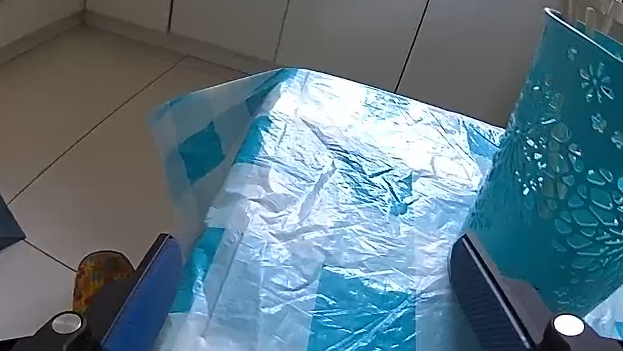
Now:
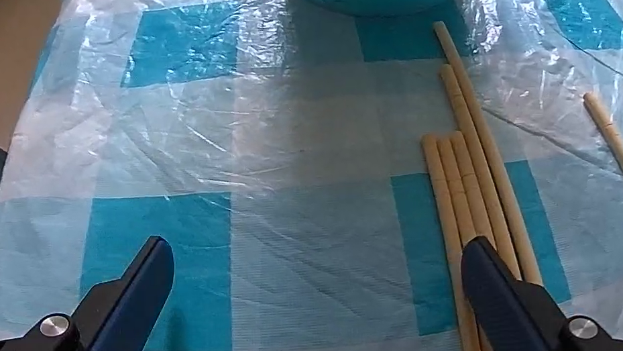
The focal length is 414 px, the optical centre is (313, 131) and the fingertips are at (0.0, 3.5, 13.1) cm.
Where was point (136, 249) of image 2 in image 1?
out of view
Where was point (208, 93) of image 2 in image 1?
out of view
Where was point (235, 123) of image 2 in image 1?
out of view
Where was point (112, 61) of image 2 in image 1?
[296, 316]
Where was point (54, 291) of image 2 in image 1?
out of view
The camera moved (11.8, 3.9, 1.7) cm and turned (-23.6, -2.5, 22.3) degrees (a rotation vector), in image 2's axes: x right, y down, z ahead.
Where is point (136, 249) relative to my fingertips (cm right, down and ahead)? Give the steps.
In image 1: out of view, so can't triangulate
Depth ≈ 13.0 cm
Right of the camera ≈ -6.2 cm
Down from the camera ≈ 4.1 cm
Offset = (right, down, depth) - fingertips = (-6.2, 4.1, 13.0) - (0.0, 3.5, 13.1) = (-6.2, 0.6, -0.1) cm
Between the fingers? no
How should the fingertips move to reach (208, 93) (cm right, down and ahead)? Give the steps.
In image 1: out of view, so can't triangulate
Depth ≈ 17.0 cm
Right of the camera ≈ -4.5 cm
Down from the camera ≈ -1.6 cm
Offset = (right, down, depth) - fingertips = (-4.5, -1.6, 17.0) - (0.0, 3.5, 13.1) = (-4.5, -5.1, 3.9) cm
Between the fingers? no
